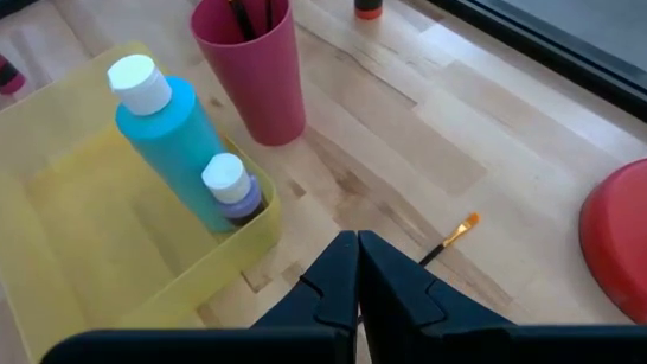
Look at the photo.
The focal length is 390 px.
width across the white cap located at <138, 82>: 2.6 centimetres
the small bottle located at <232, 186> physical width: 2.8 centimetres
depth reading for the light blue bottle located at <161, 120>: 21.9 centimetres
